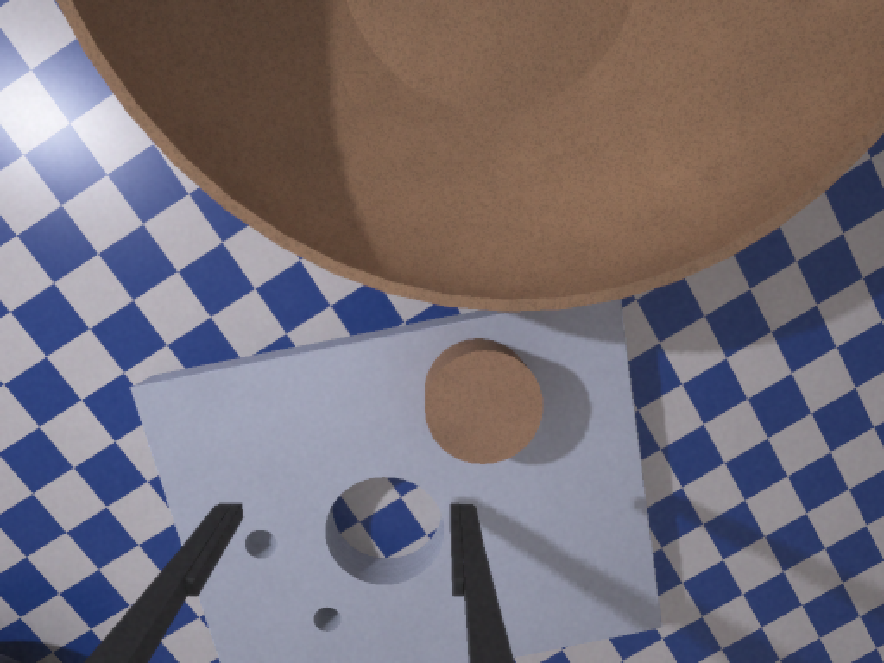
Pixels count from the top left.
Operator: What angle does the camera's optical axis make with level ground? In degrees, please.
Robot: 79 degrees
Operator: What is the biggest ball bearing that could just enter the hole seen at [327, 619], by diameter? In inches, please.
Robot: 0.4 inches
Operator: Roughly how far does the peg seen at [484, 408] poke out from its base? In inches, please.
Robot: 0.8 inches
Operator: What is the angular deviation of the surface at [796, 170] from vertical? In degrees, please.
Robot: 10 degrees
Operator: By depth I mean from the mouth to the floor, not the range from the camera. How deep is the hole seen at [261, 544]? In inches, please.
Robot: 0.3 inches
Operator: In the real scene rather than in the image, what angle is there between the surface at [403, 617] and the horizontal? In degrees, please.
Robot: 0 degrees
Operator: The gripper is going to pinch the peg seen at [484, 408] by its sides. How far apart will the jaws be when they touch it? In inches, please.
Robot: 1.5 inches
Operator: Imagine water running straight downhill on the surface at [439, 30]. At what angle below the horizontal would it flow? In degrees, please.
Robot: 0 degrees
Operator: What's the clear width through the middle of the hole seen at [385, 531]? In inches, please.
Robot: 1.7 inches
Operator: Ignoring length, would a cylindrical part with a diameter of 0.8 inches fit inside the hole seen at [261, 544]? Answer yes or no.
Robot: no
